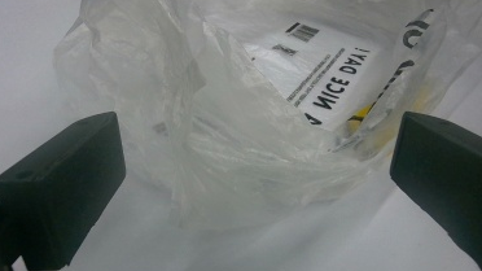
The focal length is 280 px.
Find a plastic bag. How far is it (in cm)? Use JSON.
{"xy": [241, 65], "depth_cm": 14.2}
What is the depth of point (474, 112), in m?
0.236
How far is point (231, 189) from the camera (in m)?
0.106
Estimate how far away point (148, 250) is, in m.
0.131
